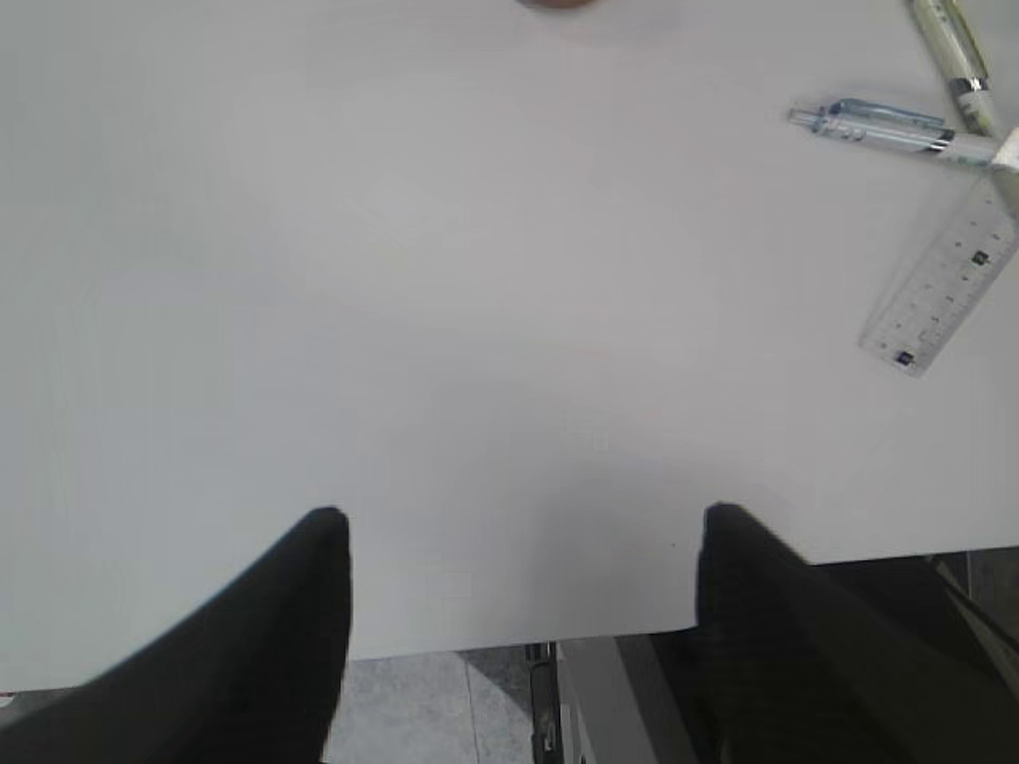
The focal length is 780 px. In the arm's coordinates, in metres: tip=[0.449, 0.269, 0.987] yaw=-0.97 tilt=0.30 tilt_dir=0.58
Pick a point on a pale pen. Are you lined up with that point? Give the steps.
Pale pen: pixel (951, 40)
Going straight down, the gripper lands at: (514, 392)
Offset right in the image ≈ 0.178 m
Offset up in the image ≈ 0.150 m
Image right, in the arm's axes = (cos(yaw), sin(yaw)) = (cos(-0.97), sin(-0.97)) = (0.565, -0.825)
Image up, in the arm's axes = (-sin(yaw), cos(yaw)) = (0.825, 0.565)
Move = offset right × image right + offset up × image up = 0.178 × (0.565, -0.825) + 0.150 × (0.825, 0.565) = (0.224, -0.062) m
Goal = tip + move = (0.449, 0.269) + (0.224, -0.062) = (0.673, 0.207) m
Length of the move = √(0.224² + (-0.062)²) = 0.232 m
Lined up (within 0.02 m)? 0.232 ≥ 0.02, so no
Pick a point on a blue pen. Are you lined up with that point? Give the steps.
Blue pen: pixel (892, 129)
Going straight down, the gripper lands at: (514, 392)
Offset right in the image ≈ 0.155 m
Offset up in the image ≈ 0.112 m
Image right, in the arm's axes = (cos(yaw), sin(yaw)) = (cos(-0.97), sin(-0.97)) = (0.565, -0.825)
Image up, in the arm's axes = (-sin(yaw), cos(yaw)) = (0.825, 0.565)
Move = offset right × image right + offset up × image up = 0.155 × (0.565, -0.825) + 0.112 × (0.825, 0.565) = (0.180, -0.065) m
Goal = tip + move = (0.449, 0.269) + (0.180, -0.065) = (0.629, 0.204) m
Length of the move = √(0.180² + (-0.065)²) = 0.191 m
Lined up (within 0.02 m)? 0.191 ≥ 0.02, so no
